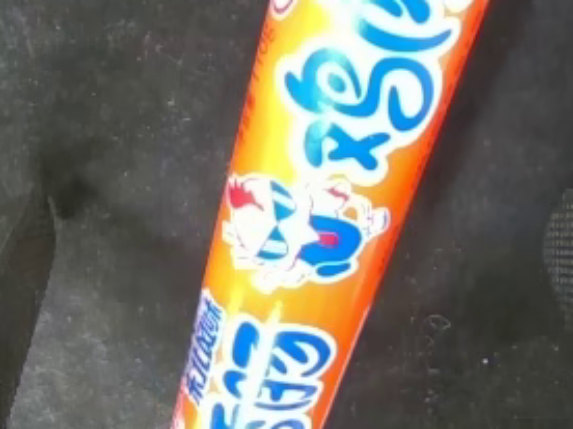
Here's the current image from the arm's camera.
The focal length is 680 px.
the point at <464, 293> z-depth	130 millimetres
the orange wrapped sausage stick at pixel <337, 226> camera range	97 millimetres
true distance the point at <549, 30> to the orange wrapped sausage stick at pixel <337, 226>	45 millimetres
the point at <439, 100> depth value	92 millimetres
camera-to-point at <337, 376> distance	115 millimetres
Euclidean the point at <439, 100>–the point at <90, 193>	66 millimetres
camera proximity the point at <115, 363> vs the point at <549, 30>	The point at <549, 30>
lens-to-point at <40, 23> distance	109 millimetres
